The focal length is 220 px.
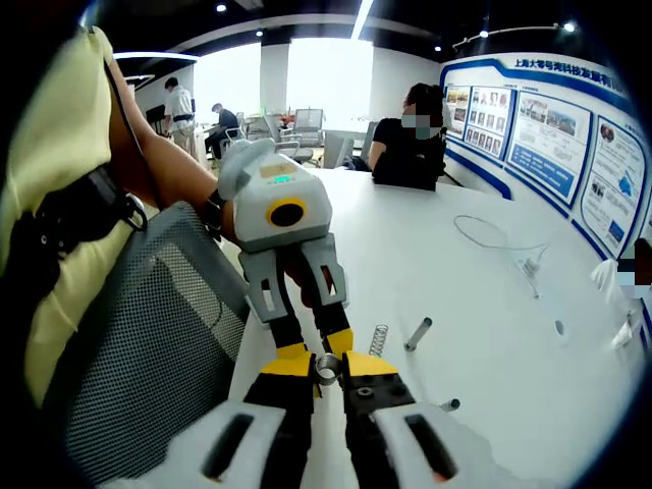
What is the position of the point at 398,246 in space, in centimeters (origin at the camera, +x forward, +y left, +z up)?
(40.5, -13.6, 1.2)

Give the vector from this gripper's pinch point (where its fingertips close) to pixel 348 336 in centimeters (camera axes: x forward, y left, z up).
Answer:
(2.9, -1.1, -0.3)

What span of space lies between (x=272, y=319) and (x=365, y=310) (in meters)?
0.165

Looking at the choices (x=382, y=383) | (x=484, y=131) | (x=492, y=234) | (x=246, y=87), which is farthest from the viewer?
(x=246, y=87)

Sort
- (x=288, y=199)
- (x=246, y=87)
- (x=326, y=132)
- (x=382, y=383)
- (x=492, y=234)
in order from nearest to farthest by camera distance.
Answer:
(x=382, y=383) < (x=288, y=199) < (x=492, y=234) < (x=326, y=132) < (x=246, y=87)

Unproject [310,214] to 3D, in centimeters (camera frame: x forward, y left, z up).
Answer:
(15.4, 1.4, 2.7)

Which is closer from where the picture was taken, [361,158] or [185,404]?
[185,404]

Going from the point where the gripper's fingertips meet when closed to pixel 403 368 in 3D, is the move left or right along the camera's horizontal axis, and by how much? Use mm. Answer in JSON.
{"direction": "right", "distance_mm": 84}

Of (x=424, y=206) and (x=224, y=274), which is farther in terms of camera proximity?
(x=424, y=206)

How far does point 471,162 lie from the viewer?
269.3cm

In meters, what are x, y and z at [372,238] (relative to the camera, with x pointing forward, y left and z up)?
(0.419, -0.085, 0.026)

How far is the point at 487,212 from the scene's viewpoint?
59.0 centimetres

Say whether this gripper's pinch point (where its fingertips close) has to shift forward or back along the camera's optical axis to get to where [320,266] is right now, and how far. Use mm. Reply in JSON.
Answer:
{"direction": "forward", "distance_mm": 50}

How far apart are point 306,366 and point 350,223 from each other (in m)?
0.394

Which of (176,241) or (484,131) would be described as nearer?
(176,241)

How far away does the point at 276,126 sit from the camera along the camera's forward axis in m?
2.454

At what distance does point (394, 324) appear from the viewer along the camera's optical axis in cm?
26.7

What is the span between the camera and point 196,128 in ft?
9.498

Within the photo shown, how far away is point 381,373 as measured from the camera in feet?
0.263

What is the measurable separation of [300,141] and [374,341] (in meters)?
3.184

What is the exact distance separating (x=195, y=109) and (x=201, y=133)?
1.294m

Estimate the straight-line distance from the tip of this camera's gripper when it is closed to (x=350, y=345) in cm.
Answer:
3.0

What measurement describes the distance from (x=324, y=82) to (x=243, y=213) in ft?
15.274

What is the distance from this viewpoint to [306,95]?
3516 millimetres

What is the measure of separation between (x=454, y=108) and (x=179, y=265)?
4.518 m

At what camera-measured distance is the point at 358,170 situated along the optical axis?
1.212 metres

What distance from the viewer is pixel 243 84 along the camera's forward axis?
3.222 meters
